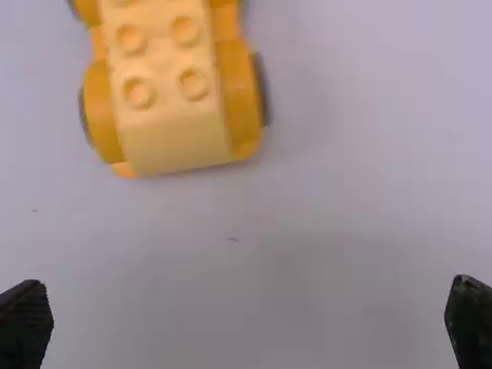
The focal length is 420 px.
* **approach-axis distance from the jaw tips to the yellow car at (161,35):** 2.2 in.
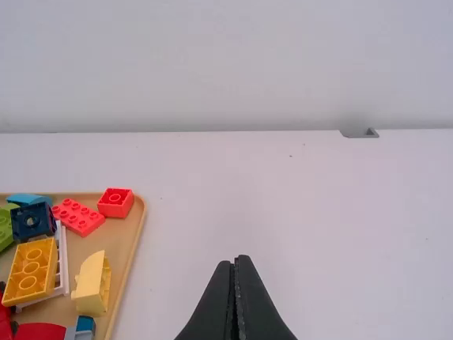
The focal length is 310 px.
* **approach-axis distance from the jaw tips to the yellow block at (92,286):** 4.6 in.
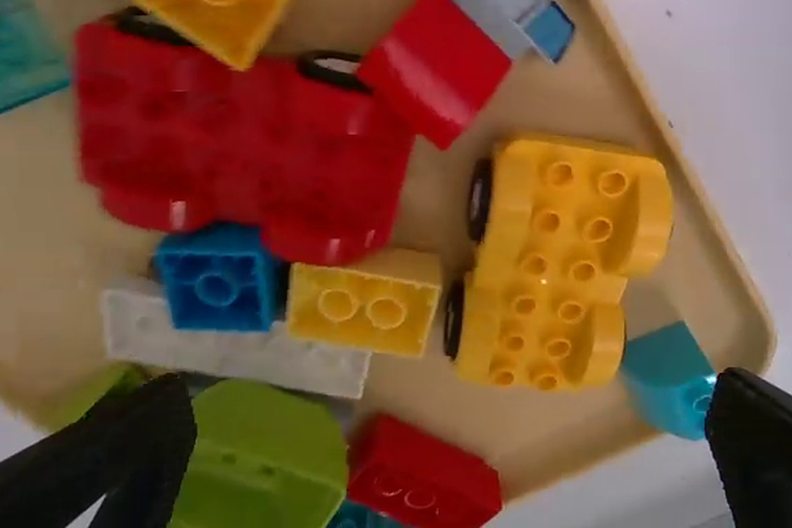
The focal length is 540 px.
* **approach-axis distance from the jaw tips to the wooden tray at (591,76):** 4.2 in.
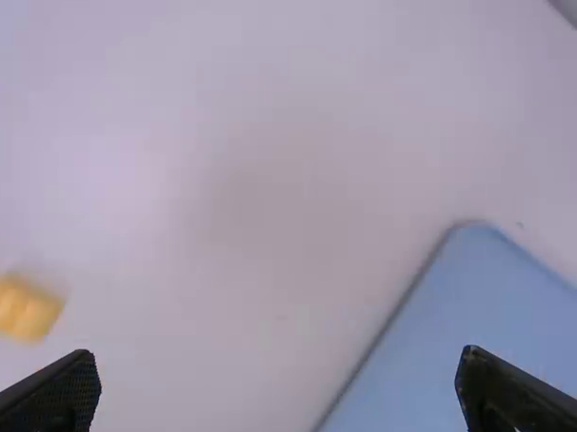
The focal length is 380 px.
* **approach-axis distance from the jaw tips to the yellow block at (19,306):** 5.8 in.
